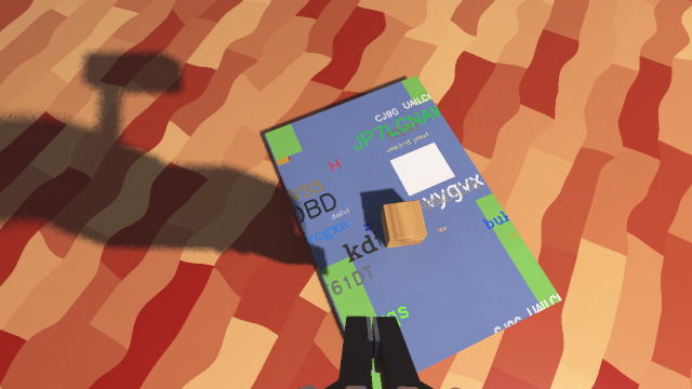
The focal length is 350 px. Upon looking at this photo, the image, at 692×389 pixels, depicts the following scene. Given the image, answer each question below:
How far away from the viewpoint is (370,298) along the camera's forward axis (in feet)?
0.743

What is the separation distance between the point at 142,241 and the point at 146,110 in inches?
4.63

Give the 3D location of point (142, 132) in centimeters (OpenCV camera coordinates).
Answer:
(-17.2, -5.2, 29.2)

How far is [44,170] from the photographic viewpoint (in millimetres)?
282

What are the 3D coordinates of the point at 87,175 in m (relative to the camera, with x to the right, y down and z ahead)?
(-0.208, -0.015, 0.279)

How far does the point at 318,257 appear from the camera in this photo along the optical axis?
0.237m

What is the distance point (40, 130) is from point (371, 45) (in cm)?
29.7

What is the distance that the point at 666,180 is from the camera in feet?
0.864

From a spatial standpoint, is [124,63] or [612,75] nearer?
[612,75]

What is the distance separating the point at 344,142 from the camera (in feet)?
0.884

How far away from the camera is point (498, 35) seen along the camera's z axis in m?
0.320

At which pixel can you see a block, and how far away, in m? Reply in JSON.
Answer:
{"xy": [402, 224], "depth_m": 0.219}

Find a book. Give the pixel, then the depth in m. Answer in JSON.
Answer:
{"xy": [462, 216], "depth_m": 0.245}

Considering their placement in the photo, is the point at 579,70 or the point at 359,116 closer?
the point at 359,116

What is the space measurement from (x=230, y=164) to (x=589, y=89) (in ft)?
1.011

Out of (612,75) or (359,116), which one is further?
(612,75)

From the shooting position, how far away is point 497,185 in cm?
26.6

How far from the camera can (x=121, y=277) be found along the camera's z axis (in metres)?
0.248

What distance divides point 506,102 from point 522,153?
0.050 meters
